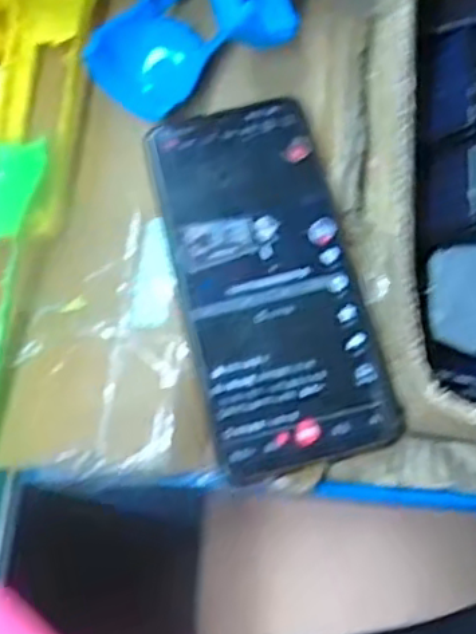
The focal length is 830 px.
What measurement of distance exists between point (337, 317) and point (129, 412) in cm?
9.7

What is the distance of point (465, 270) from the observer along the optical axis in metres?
0.318

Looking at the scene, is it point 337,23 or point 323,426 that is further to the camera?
point 337,23

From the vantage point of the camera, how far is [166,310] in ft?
1.217

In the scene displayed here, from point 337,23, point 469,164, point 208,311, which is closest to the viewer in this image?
point 469,164

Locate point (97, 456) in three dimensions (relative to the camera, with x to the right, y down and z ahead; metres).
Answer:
(-0.059, 0.058, 0.359)

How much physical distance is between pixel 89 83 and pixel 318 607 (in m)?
0.270

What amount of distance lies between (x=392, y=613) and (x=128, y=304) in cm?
18.0

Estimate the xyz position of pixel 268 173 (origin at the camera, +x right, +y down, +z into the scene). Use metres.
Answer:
(0.014, -0.065, 0.371)

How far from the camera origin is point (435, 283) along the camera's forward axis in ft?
1.054

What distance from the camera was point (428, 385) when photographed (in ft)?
0.902

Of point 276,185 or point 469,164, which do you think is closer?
point 469,164

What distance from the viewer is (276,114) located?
1.242 ft

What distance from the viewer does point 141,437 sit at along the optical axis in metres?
0.361

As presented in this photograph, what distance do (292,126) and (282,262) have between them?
0.217 ft

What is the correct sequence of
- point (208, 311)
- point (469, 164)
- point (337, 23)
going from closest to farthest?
1. point (469, 164)
2. point (208, 311)
3. point (337, 23)

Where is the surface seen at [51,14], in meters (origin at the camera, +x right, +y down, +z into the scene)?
(-0.099, -0.161, 0.429)

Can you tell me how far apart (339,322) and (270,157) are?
8.3cm

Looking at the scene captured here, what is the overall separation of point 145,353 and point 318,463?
0.282ft

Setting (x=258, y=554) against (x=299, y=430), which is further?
(x=258, y=554)

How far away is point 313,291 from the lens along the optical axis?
1.166 ft

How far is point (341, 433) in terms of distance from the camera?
338 millimetres

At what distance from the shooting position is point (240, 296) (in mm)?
358
